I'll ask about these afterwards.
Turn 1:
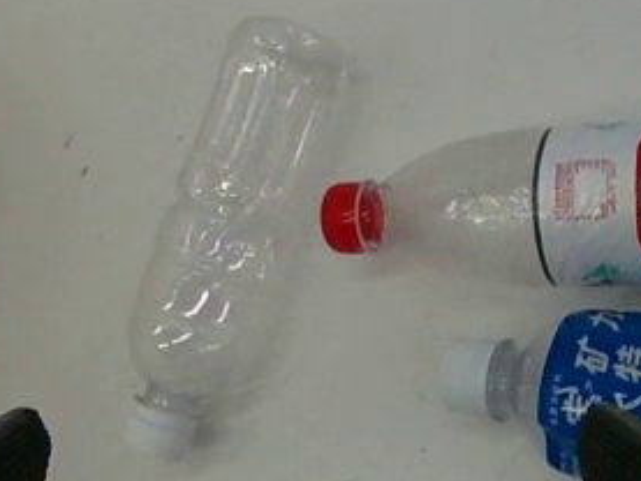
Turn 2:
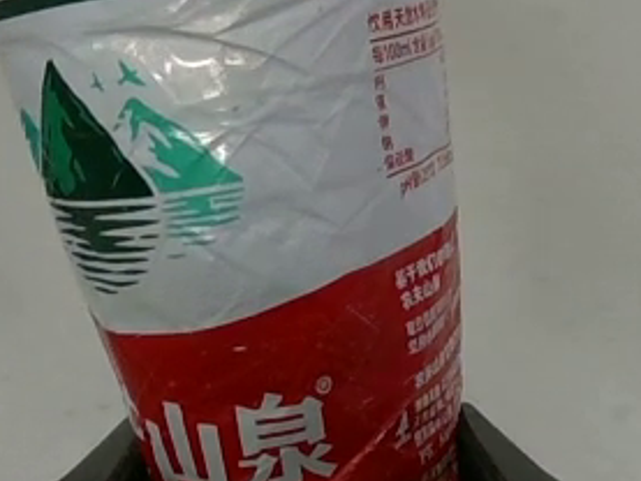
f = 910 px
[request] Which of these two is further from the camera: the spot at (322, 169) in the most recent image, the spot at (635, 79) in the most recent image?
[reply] The spot at (635, 79) in the most recent image
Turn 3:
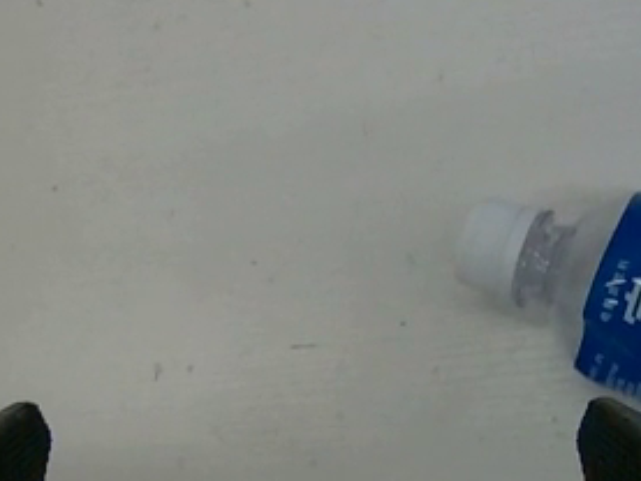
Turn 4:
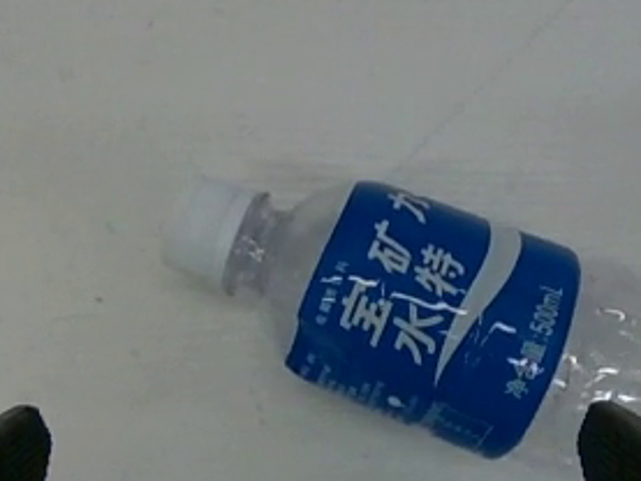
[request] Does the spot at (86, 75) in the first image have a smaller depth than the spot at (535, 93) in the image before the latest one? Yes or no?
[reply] No
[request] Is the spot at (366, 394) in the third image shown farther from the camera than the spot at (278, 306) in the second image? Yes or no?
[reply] Yes
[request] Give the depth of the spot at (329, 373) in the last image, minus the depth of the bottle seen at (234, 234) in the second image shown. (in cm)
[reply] 15.3 centimetres
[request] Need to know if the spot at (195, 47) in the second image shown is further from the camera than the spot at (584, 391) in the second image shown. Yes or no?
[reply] No
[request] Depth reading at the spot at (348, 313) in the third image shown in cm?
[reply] 34.1 centimetres
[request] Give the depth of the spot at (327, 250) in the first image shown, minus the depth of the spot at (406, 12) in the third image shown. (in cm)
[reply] 8.4 centimetres
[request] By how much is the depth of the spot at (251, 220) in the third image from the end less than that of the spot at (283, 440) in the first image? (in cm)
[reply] 32.9 centimetres
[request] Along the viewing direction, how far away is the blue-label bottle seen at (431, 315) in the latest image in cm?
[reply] 23.7 centimetres
